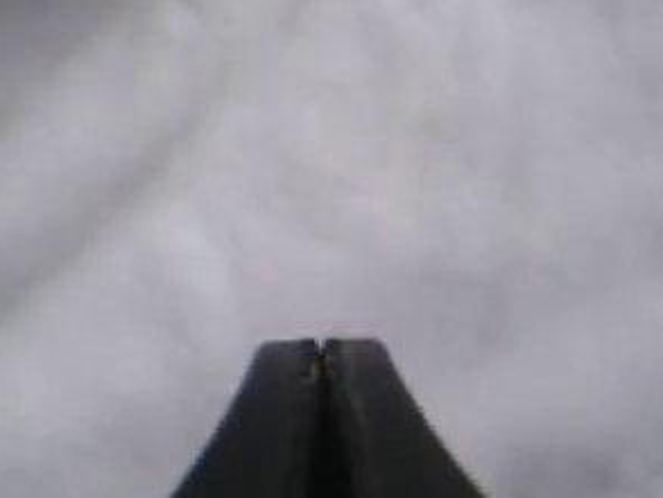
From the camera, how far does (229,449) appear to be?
9.4 cm

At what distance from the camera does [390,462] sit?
92mm

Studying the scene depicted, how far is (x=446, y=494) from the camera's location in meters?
0.087

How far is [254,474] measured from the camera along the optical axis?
9.0cm

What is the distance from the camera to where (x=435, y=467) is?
0.300ft
